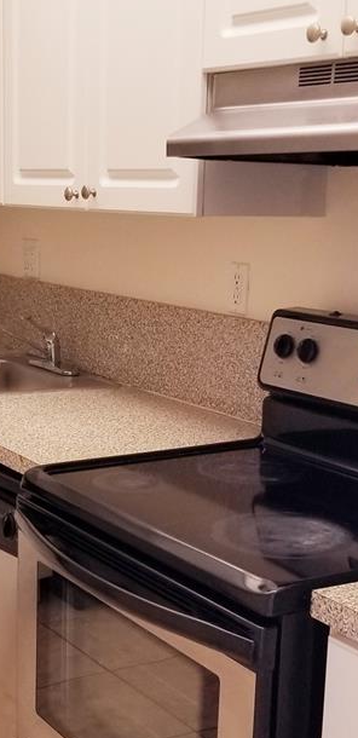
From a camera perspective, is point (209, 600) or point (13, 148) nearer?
point (209, 600)

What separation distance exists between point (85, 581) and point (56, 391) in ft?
3.49

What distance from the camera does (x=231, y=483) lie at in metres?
1.97

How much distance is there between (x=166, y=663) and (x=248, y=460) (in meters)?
0.58

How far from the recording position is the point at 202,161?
2106 millimetres

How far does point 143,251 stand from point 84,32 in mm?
609

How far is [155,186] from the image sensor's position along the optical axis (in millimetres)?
2229

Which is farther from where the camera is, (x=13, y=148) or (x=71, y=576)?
(x=13, y=148)

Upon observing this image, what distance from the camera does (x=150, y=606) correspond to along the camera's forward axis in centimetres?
163

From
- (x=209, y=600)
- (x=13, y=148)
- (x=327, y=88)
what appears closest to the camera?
(x=209, y=600)

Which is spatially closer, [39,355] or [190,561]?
[190,561]

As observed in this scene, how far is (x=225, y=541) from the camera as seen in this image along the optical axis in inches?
64.3

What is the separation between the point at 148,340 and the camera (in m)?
2.78

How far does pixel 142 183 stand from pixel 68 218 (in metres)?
0.95

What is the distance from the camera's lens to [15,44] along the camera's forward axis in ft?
8.84

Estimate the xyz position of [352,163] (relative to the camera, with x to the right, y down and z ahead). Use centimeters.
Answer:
(30, -36, 206)

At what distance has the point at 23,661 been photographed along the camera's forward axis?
6.77 feet

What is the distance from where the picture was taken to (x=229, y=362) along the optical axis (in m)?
2.50

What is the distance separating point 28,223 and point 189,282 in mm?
910

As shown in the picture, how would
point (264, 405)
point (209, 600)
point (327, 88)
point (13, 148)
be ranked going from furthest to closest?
point (13, 148)
point (264, 405)
point (327, 88)
point (209, 600)

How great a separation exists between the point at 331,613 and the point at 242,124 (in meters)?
0.87

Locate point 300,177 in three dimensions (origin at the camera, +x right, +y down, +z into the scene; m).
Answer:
(0.23, -0.36, 2.22)

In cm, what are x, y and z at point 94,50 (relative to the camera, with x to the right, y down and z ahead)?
(-17, -65, 238)
